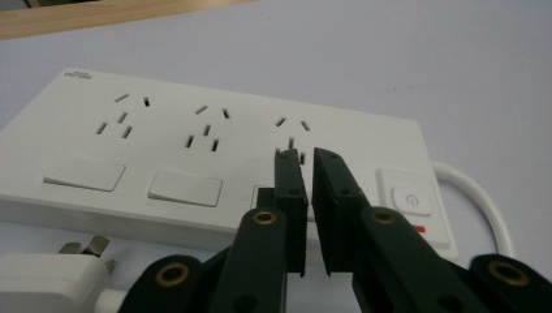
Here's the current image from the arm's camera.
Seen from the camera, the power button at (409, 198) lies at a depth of 13.1 cm.
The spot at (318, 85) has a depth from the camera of 22.2 cm.
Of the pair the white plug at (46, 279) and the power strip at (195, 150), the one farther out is the power strip.
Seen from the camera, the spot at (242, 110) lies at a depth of 15.8 cm.
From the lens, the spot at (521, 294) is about 5.2 cm away.
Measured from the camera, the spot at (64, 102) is 14.7 cm away.
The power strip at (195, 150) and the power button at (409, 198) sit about 10.3 cm from each other.
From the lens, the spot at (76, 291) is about 8.9 cm away.
